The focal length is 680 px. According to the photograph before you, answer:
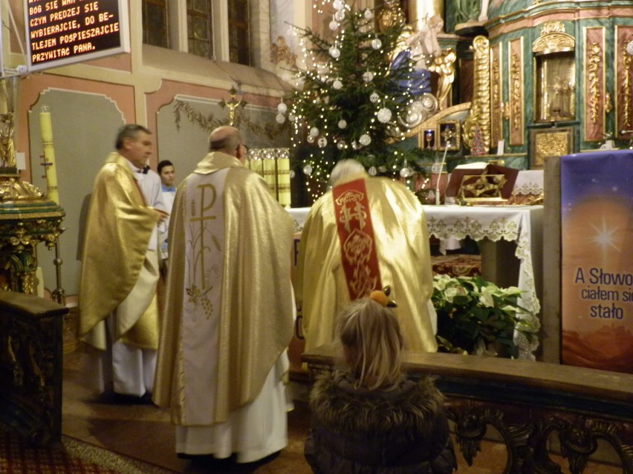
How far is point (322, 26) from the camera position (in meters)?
10.1

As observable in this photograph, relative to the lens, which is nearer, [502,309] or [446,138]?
[502,309]

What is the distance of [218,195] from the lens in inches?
121

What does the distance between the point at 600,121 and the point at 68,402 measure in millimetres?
8165

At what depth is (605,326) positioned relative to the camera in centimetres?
346

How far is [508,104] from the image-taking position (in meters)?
10.2

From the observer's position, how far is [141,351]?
14.0 feet

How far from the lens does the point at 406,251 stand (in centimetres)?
338

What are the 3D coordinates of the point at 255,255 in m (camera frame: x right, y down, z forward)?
(-0.27, 0.08, 3.02)

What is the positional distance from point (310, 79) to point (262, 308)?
574 cm

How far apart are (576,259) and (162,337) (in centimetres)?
214

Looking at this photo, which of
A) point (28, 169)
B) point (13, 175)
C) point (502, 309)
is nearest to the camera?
point (502, 309)

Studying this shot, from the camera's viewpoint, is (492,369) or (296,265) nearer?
(492,369)

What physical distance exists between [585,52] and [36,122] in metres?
7.43

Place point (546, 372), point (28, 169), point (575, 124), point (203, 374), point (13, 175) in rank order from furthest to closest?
1. point (575, 124)
2. point (28, 169)
3. point (13, 175)
4. point (203, 374)
5. point (546, 372)

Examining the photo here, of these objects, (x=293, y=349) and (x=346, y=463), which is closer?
(x=346, y=463)

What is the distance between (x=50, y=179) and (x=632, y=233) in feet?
12.8

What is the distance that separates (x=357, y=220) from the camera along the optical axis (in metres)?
3.42

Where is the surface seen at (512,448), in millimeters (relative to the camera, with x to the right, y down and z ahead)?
(607, 656, 2107)

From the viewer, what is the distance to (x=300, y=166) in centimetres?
933

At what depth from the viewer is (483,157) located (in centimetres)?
1015

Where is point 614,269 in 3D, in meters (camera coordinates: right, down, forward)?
(1.50, 0.17, 3.44)

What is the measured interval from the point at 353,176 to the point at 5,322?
2.02 metres
